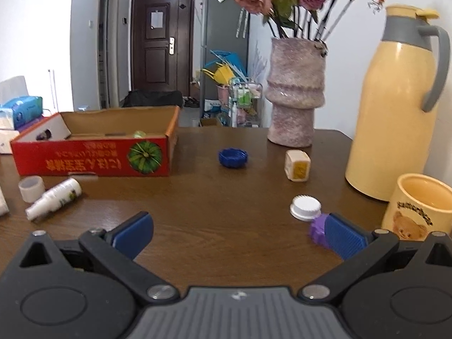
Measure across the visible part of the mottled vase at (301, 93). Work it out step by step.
True size ≈ 12.8 cm
Edge pixels: (266, 92), (323, 94)
Size in pixels = sqrt((323 - 266)^2 + (94 - 92)^2) = 57 px
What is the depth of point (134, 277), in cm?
6.0
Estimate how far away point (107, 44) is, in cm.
358.1
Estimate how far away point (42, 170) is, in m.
0.393
